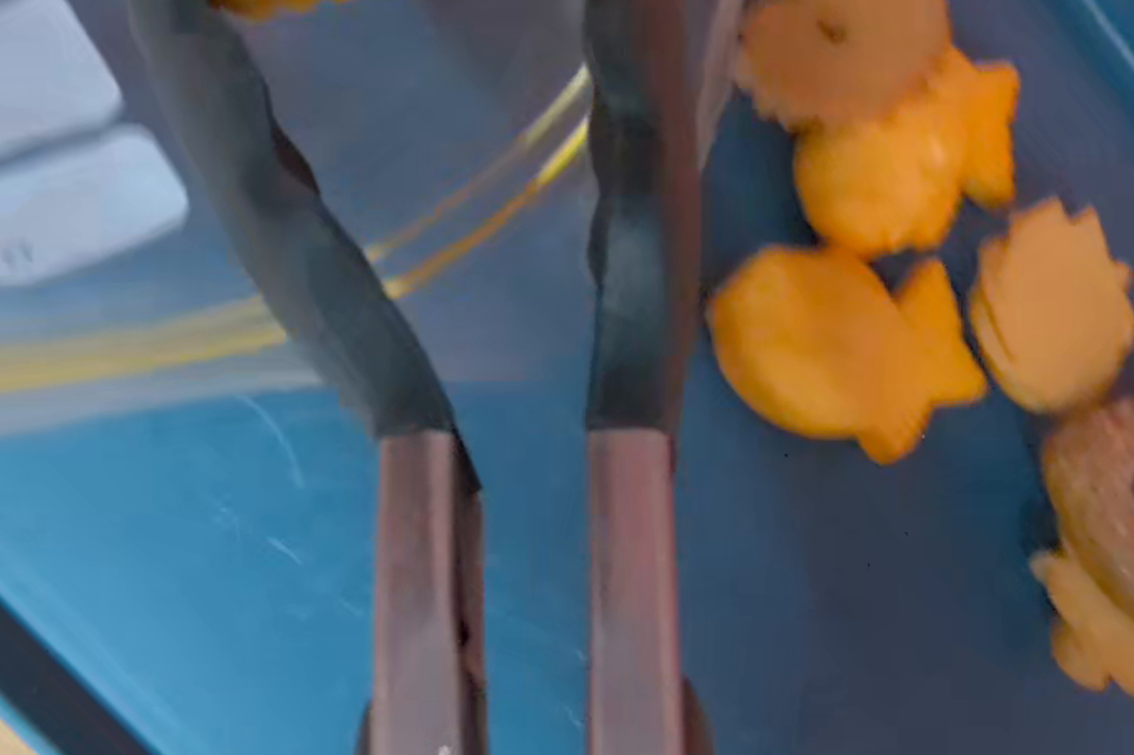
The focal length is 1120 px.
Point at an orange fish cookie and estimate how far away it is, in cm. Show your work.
Location: (838, 358)
Edge pixels: (834, 438), (859, 260)
Apparent size = √((859 - 834)² + (438 - 260)²) = 180 px
Actual size ≈ 3.4 cm
Depth = focal length × actual size / apparent size = 1120 × 3.4 / 180 = 21.2 cm
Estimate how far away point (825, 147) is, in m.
0.22
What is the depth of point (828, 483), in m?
0.24
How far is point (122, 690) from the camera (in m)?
0.20
